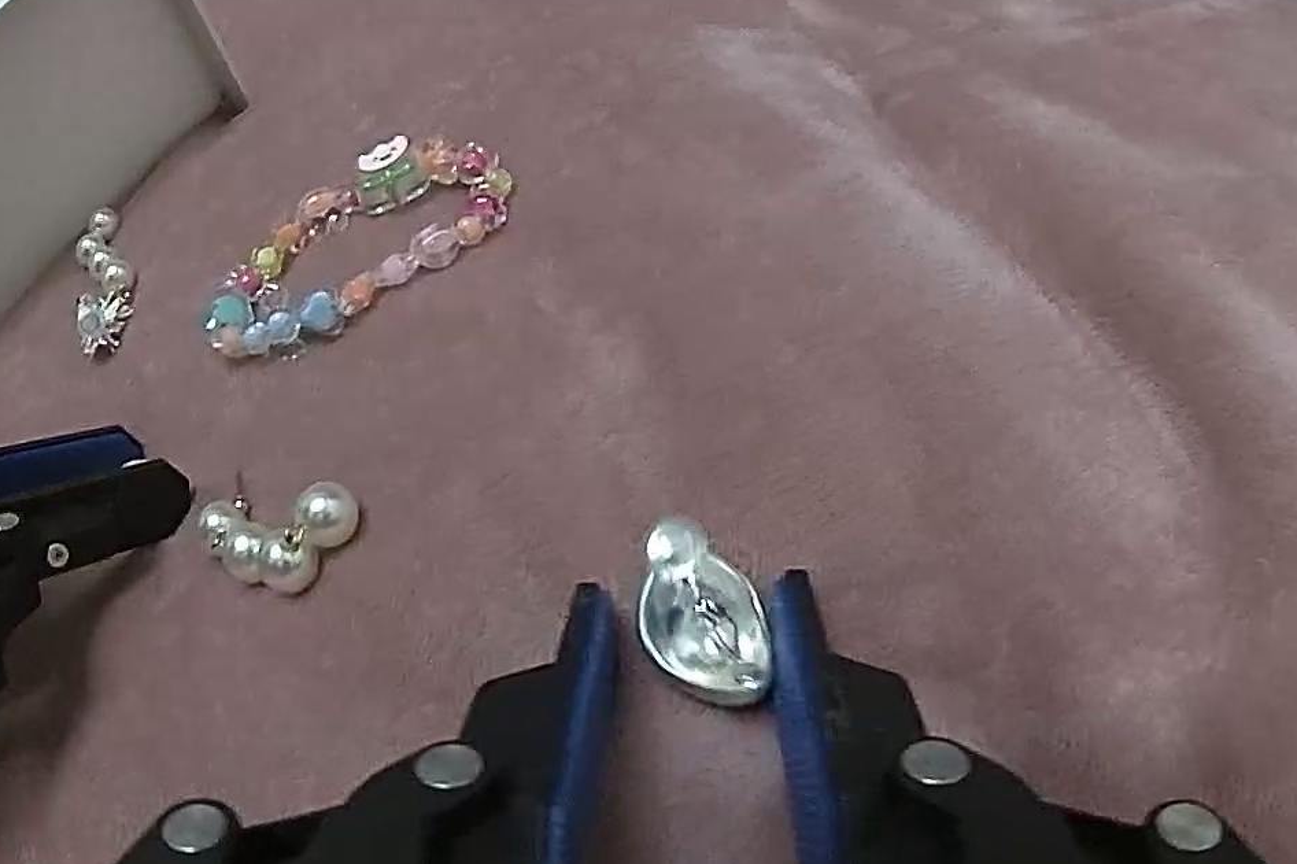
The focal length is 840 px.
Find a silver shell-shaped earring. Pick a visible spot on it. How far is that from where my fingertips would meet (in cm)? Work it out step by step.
Where the fingertips would meet: at (704, 623), depth ≈ 12.9 cm
Silver shell-shaped earring: at (706, 624), depth ≈ 11.5 cm
Ahead = object depth - fingertip depth = 11.5 - 12.9 = -1.4 cm
Right of the fingertips ≈ 0.0 cm
Down from the fingertips ≈ -0.4 cm
Total distance = √(ahead² + right² + down²) = √((-1.4)² + 0.0² + (-0.4)²) = 1.5 cm
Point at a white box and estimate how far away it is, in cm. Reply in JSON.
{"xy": [10, 81], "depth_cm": 19.4}
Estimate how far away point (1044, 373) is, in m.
0.137
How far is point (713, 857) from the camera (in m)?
0.098
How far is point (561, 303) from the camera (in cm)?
17.3
